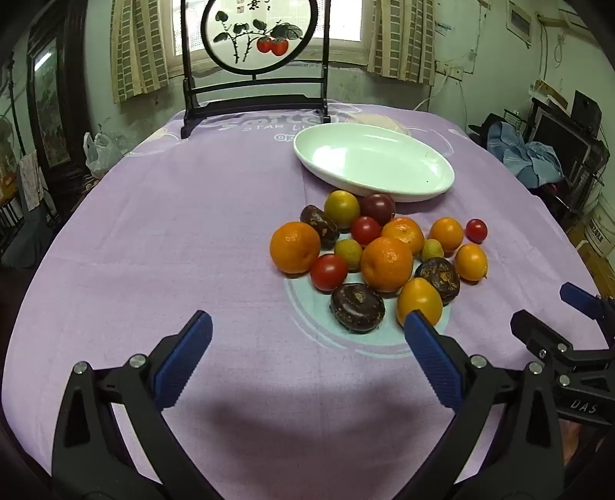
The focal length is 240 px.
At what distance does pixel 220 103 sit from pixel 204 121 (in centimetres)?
7.9

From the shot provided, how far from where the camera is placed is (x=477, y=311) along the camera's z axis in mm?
174

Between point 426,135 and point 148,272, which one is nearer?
point 148,272

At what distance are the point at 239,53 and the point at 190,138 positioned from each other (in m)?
0.241

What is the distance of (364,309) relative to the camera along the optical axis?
6.26 inches

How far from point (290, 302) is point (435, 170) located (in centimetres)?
32.0

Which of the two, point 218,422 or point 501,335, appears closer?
point 218,422

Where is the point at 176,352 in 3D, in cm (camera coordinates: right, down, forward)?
(-4.9, 4.0, 7.1)

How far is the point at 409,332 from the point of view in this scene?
3.98 inches

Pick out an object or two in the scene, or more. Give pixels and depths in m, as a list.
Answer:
- dark brown fruit [358,308]: 0.159 m
- purple tablecloth [192,231]: 0.238 m
- yellow-orange fruit [419,302]: 0.152 m

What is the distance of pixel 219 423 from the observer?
11.3 cm

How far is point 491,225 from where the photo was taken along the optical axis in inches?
10.23

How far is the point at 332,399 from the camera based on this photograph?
0.430 ft

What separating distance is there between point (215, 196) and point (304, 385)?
24.1 centimetres

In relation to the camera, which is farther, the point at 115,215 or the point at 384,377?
the point at 115,215

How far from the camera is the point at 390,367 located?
14.6 cm

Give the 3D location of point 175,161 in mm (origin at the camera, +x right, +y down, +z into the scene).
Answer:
(-234, -146, 353)

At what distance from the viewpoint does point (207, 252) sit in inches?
8.62
